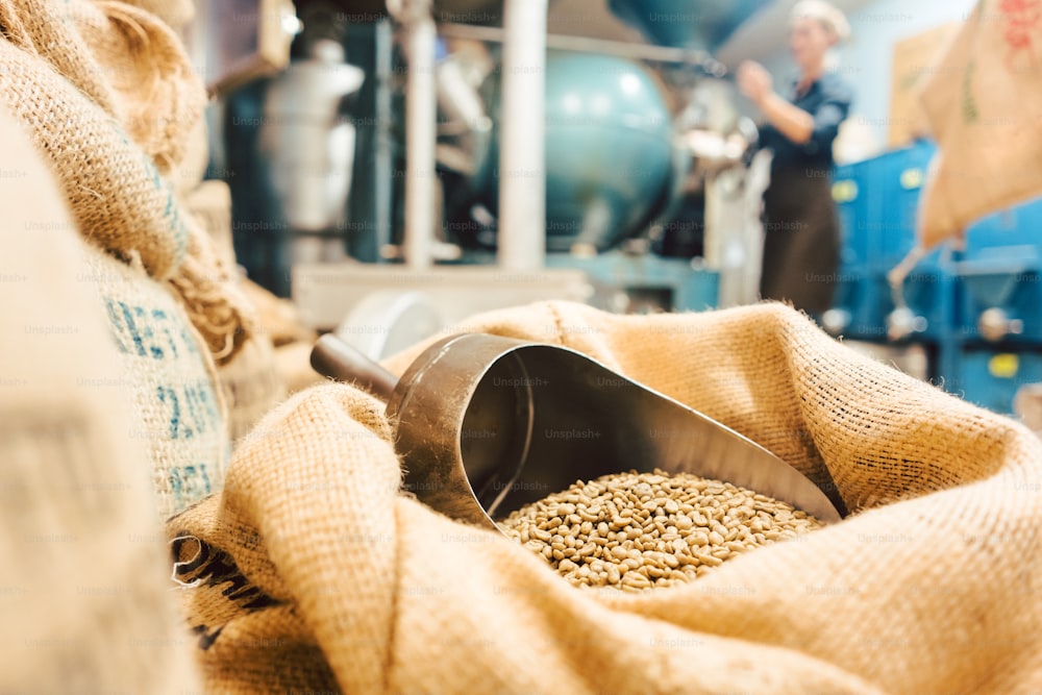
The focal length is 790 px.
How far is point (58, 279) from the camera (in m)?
0.517
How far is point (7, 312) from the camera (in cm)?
49.2
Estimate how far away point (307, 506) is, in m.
0.621
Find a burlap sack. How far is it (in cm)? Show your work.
Pixel: (162, 381)
Edges: (103, 252), (205, 494)
Size in the image = √((205 − 103)² + (494 − 252)²) = 263 px
Real size ≈ 27.5 cm
Depth = focal length × real size / size in the image = 790 × 27.5 / 263 = 82.6 cm
